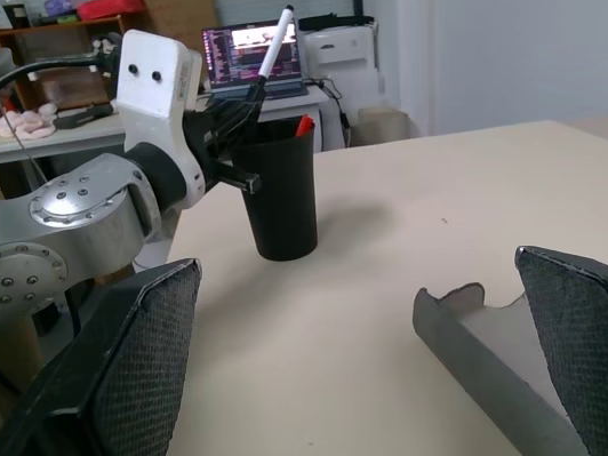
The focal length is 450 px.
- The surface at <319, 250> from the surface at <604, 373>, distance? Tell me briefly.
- Around 37 cm.
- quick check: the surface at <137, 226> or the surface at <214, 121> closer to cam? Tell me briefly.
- the surface at <137, 226>
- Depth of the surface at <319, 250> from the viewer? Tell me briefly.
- 43 cm or so.
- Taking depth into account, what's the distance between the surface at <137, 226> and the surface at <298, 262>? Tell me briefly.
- approx 18 cm
